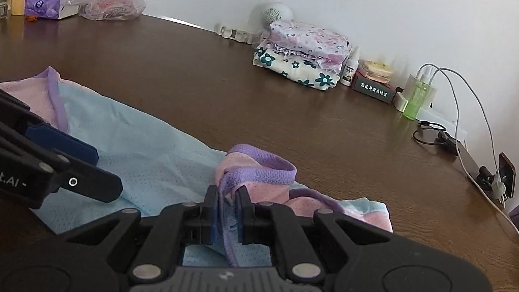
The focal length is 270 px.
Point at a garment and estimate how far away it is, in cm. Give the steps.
Position in the image: (296, 69)
Opposite edges: (291, 80), (300, 57)
Size in the image = √((300 − 291)² + (80 − 57)²) = 25 px
Physical size ≈ 4.6 cm
Depth = focal length × physical size / size in the image = 270 × 4.6 / 25 = 49.7 cm
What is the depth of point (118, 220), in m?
0.08
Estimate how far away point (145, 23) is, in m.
0.67
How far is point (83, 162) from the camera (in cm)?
13.4
